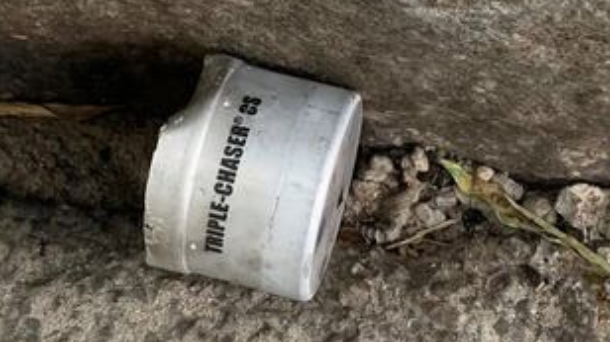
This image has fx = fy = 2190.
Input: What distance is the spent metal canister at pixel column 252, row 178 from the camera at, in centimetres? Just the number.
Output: 64.8
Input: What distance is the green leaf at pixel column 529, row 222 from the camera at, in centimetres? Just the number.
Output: 70.2
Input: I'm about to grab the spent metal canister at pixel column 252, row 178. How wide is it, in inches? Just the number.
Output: 2.6
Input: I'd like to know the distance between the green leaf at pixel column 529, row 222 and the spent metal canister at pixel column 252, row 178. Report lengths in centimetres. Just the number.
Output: 10.4
